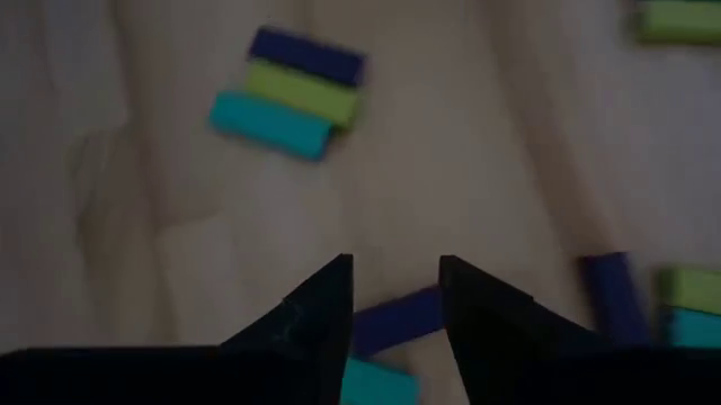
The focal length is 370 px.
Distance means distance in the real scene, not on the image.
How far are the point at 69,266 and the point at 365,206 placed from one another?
0.191 m

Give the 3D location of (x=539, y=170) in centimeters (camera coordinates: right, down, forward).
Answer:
(11.3, -2.2, 23.6)

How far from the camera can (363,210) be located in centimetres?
23.3

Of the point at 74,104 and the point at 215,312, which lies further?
the point at 74,104

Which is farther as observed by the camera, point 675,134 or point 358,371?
point 675,134

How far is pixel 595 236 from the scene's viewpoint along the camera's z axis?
0.750 feet

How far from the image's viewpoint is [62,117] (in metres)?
0.245

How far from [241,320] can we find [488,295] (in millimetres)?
186

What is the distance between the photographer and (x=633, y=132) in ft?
0.784

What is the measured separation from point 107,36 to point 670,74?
15.28 inches

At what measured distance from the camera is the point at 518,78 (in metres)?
0.246

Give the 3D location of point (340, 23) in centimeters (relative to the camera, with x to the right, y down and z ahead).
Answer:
(-1.6, -12.7, 25.3)

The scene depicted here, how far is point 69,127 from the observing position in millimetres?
244

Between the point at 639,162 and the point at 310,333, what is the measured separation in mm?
262

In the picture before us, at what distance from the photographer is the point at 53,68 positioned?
0.251 m

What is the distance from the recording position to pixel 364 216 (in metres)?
0.232

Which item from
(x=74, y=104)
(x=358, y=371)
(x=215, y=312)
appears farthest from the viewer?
(x=74, y=104)

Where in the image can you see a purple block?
(397, 321)
